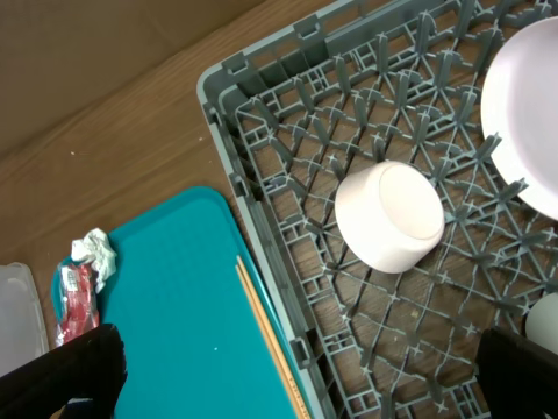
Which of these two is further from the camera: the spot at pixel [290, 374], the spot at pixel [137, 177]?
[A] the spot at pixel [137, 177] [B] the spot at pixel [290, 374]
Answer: [A]
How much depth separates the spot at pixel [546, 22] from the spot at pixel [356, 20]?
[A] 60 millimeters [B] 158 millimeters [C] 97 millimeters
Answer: [B]
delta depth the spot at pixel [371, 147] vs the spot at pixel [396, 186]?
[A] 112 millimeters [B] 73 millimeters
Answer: [A]
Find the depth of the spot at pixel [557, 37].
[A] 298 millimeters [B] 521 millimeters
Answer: [A]
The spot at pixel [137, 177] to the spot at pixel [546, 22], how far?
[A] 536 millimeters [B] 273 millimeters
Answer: [A]
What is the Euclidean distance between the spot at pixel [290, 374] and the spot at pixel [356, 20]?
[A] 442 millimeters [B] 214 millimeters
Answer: [A]
